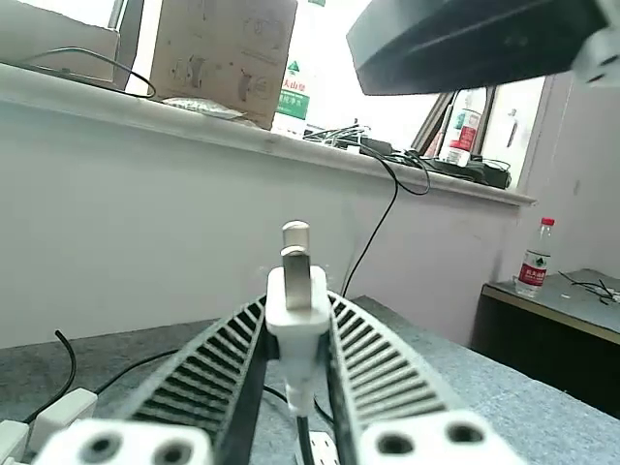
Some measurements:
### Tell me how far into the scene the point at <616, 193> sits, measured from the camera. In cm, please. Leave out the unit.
157.9

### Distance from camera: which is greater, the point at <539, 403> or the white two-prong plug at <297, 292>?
point at <539, 403>

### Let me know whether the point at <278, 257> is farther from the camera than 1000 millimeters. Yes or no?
no

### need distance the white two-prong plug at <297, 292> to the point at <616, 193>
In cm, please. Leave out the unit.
184.2

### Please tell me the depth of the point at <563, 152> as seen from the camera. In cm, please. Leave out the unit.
117.8

